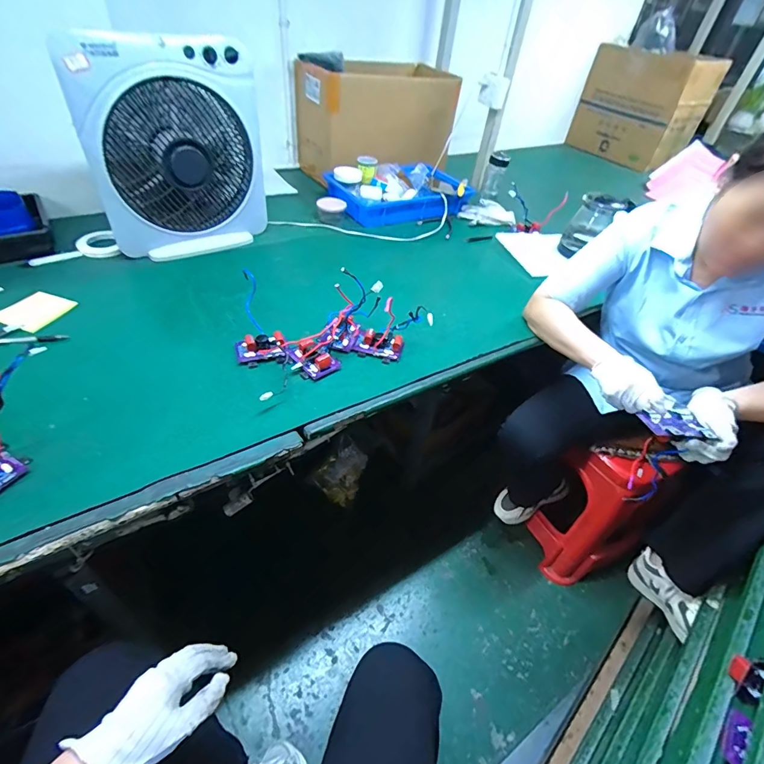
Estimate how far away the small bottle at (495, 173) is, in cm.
137.0
